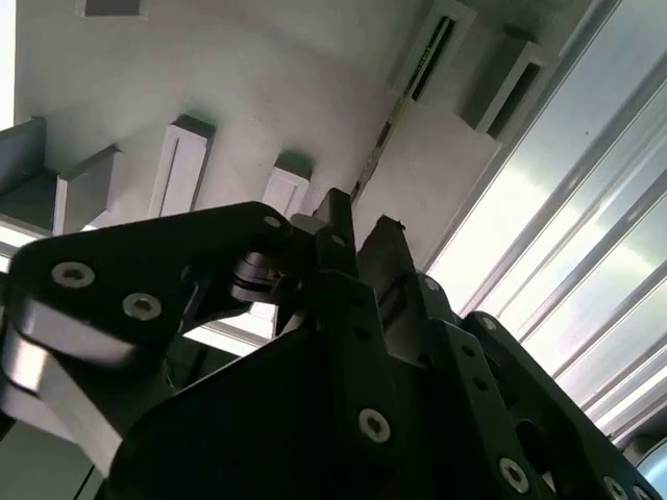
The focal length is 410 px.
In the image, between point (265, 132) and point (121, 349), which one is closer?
point (121, 349)

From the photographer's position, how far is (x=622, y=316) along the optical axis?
0.789 ft

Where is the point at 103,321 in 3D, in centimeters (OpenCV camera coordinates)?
(-3.6, 1.2, 6.5)

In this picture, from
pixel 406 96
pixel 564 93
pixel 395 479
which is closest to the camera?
pixel 395 479

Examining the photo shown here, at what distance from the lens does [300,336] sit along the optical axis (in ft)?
0.282

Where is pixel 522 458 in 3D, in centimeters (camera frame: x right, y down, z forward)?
(3.3, 3.7, 7.1)

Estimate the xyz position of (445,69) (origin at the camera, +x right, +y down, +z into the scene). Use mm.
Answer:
(42, -65, 151)

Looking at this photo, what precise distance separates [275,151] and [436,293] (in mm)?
106

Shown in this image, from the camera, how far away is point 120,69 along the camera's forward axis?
173 mm

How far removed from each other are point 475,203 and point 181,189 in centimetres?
14.3

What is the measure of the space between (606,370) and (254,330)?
22.7 centimetres

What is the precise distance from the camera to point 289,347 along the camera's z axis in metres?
0.082

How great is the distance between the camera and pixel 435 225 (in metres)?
0.207

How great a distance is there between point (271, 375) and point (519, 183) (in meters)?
0.172

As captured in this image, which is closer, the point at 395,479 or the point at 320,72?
the point at 395,479

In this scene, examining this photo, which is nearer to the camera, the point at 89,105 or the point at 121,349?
the point at 121,349

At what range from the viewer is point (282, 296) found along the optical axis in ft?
0.370

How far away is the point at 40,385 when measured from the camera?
7.2cm

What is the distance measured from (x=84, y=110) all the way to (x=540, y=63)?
18.9 centimetres

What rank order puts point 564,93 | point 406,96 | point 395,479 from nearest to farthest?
point 395,479 → point 406,96 → point 564,93

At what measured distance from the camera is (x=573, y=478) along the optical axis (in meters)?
0.082

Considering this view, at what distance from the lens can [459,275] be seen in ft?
0.757

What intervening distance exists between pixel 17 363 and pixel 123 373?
0.020 meters
